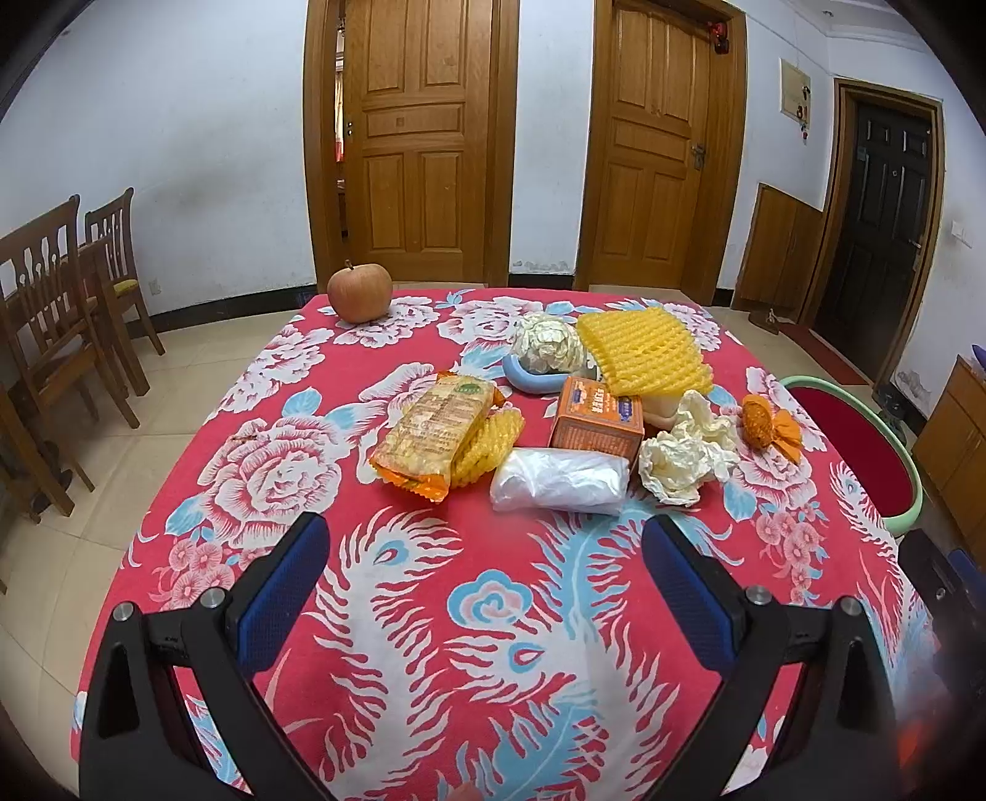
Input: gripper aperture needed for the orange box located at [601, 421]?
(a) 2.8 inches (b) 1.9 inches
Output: (b) 1.9 inches
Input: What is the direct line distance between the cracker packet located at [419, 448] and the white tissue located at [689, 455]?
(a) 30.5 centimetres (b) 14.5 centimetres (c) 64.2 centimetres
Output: (b) 14.5 centimetres
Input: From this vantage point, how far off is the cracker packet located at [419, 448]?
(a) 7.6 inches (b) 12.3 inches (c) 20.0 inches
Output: (a) 7.6 inches
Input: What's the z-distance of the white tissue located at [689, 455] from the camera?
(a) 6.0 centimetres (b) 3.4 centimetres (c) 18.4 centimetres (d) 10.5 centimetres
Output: (c) 18.4 centimetres
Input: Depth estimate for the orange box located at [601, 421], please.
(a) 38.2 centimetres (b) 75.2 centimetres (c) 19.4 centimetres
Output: (c) 19.4 centimetres
